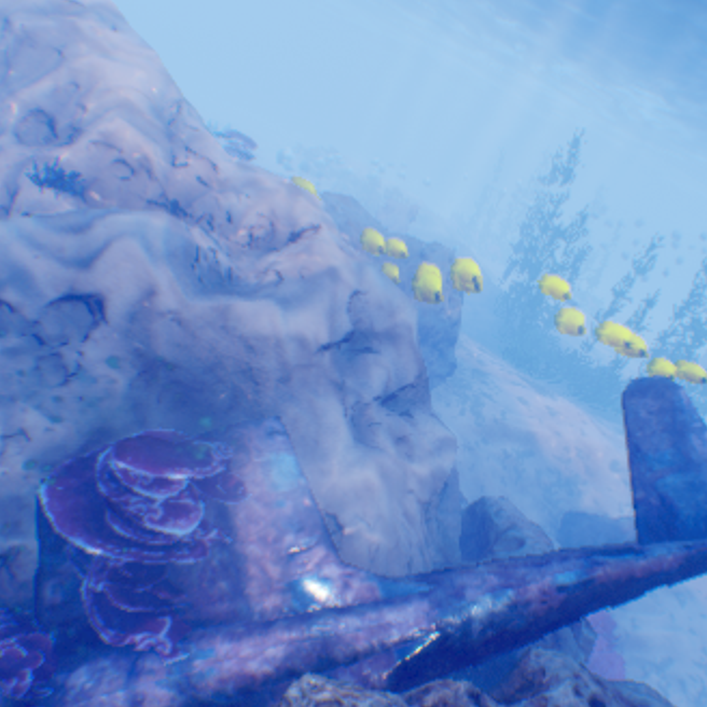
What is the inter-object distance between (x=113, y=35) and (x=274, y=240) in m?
5.07

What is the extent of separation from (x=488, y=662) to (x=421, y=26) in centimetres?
5683

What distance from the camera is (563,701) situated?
5.25m

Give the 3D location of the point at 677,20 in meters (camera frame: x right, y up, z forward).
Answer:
(10.93, 11.14, 21.95)

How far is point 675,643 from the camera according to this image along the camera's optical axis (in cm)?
1420

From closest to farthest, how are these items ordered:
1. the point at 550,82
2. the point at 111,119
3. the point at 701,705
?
the point at 111,119, the point at 701,705, the point at 550,82

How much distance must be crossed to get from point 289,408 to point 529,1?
27.7 m

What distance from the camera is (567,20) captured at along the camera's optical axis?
2960 centimetres

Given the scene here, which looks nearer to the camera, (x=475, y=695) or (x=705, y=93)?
(x=475, y=695)

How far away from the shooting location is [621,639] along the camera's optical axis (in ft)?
45.4

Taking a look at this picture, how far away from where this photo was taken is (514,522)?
9.85m

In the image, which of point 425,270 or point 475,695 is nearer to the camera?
point 475,695

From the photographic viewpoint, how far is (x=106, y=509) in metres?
7.16

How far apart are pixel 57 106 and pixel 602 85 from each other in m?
36.6

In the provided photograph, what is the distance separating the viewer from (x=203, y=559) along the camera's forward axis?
23.6 feet

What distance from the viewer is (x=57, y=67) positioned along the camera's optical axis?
40.4 feet

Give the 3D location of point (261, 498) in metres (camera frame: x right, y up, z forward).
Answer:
(-0.89, -1.55, 7.48)

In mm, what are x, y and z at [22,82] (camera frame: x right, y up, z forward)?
(-5141, 4318, 12444)

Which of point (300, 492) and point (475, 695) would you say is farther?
point (300, 492)

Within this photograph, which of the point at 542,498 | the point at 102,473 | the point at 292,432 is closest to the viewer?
the point at 102,473

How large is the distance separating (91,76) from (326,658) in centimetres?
996

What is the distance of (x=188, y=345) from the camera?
9.14 meters

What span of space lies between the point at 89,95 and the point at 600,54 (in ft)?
93.5
